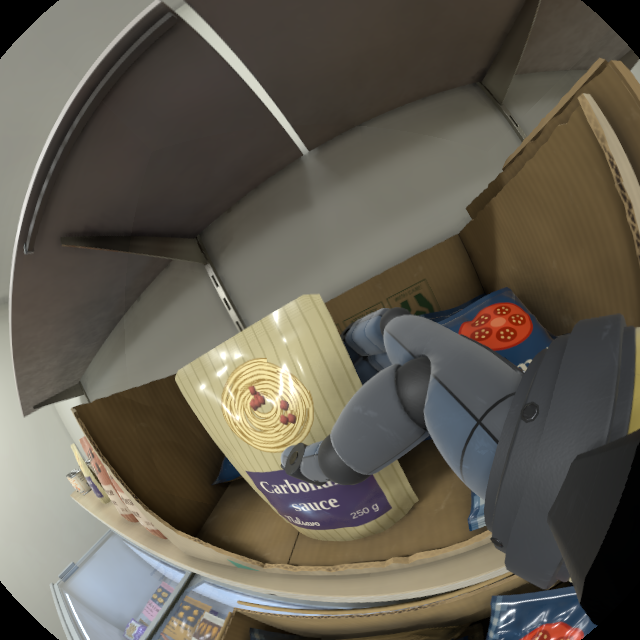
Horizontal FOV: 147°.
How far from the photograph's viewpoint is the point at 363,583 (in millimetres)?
98

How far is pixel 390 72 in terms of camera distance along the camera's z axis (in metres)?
0.200

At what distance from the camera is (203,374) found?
167 mm

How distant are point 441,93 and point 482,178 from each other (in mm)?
182

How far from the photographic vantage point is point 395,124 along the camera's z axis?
0.315 meters

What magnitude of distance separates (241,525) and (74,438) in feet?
6.606

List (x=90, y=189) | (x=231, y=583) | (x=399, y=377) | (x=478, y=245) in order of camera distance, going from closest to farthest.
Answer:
1. (x=399, y=377)
2. (x=231, y=583)
3. (x=90, y=189)
4. (x=478, y=245)

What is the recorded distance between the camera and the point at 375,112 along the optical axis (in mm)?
293

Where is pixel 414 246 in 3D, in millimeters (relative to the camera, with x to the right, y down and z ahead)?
(148, -115, 360)

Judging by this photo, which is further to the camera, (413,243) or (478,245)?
(413,243)

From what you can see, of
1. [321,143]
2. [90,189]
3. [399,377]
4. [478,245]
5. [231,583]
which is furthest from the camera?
[321,143]

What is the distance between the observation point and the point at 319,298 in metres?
0.134

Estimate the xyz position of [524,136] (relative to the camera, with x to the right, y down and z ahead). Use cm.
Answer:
(36.7, -32.9, 24.9)

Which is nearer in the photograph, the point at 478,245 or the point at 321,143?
the point at 478,245

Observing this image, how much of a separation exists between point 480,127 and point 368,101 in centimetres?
21.3

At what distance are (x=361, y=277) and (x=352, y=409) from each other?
33.2cm

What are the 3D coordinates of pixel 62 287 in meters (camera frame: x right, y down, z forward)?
(-0.401, -0.051, 0.236)

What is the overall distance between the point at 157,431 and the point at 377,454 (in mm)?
285

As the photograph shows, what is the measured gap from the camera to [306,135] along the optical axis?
29.5 cm

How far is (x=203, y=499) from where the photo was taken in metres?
0.241

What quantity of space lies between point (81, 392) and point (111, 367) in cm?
42.7

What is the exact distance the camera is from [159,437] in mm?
233

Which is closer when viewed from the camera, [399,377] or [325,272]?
[399,377]
